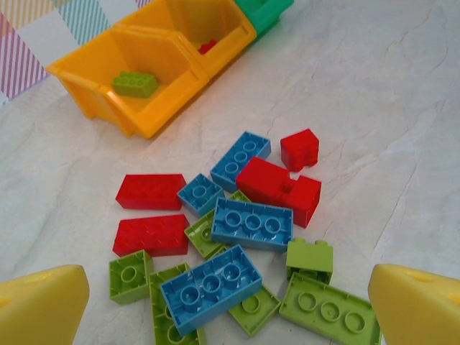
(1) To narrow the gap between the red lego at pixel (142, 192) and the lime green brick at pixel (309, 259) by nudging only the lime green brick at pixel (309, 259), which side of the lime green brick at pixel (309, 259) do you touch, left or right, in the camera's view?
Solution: Right.
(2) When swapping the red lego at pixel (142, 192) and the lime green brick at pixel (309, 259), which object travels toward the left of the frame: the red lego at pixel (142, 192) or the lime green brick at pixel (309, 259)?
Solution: The lime green brick.
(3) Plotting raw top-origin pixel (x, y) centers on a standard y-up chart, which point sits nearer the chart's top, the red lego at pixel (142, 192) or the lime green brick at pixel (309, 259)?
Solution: The lime green brick.
